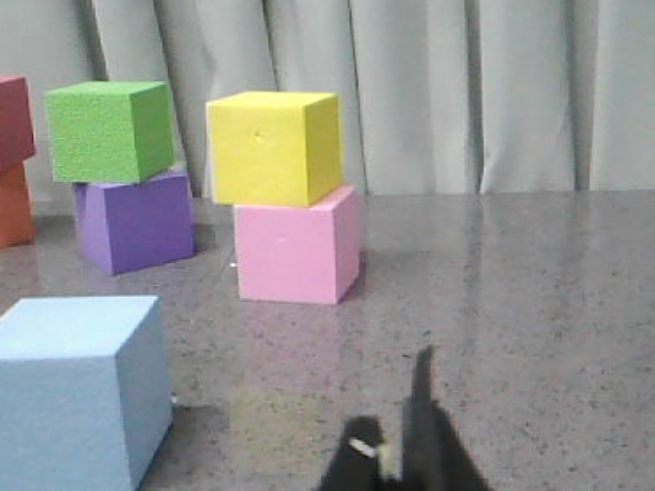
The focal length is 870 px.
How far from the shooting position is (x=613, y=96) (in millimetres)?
744

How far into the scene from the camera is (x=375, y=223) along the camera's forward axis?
694 millimetres

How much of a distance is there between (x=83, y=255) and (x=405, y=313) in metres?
0.26

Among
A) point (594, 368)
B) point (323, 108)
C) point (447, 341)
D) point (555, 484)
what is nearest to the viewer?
point (555, 484)

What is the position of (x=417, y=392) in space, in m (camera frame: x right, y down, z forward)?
(0.013, 0.021, 0.124)

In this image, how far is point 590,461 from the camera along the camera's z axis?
13.41 inches

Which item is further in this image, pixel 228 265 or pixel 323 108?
pixel 228 265

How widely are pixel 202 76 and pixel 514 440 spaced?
52.1cm

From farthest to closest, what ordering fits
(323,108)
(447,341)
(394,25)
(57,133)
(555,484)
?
1. (394,25)
2. (57,133)
3. (323,108)
4. (447,341)
5. (555,484)

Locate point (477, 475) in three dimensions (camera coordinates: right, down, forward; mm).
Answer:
(16, 25, 94)

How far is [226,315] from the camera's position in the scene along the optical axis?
0.52m

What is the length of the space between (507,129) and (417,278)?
255 mm

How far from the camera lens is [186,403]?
410mm

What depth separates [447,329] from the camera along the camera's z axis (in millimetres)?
480

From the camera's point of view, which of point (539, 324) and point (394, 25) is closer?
point (539, 324)

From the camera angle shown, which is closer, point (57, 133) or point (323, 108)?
point (323, 108)

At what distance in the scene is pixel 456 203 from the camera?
747mm

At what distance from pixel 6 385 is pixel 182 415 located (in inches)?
3.63

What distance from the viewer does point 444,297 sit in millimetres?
526

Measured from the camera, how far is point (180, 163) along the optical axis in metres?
0.80

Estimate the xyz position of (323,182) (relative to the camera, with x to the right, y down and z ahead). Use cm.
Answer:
(-0.2, -3.8, 52.8)

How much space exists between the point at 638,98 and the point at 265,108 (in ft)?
1.29

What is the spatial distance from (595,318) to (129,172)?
313mm
